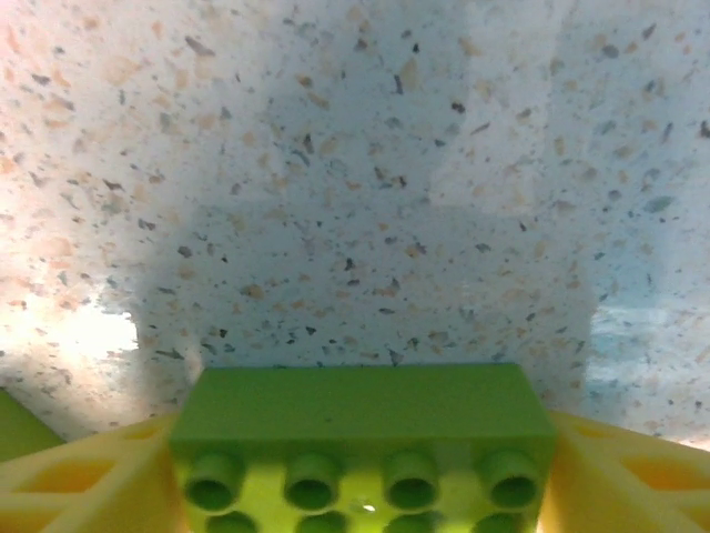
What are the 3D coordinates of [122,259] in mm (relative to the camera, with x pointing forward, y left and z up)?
(78, 42, 2)

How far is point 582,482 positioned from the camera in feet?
0.228

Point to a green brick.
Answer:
(361,405)

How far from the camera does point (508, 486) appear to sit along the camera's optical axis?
72 millimetres

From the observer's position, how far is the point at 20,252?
3.06 inches

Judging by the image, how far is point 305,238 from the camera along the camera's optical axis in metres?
0.076

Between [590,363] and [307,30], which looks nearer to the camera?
[307,30]

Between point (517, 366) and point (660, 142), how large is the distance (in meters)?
0.046

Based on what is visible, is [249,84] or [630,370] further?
[630,370]

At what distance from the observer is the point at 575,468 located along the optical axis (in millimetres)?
72

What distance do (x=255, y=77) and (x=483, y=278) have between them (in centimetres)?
5.1

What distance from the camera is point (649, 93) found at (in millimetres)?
67

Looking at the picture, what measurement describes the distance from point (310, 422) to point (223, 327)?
0.084 ft

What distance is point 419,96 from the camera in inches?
2.65

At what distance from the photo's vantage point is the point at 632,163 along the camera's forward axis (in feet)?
0.233

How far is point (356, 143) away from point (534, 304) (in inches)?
1.74

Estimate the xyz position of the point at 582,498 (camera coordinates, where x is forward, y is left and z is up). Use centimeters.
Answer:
(7.0, -3.7, -3.7)
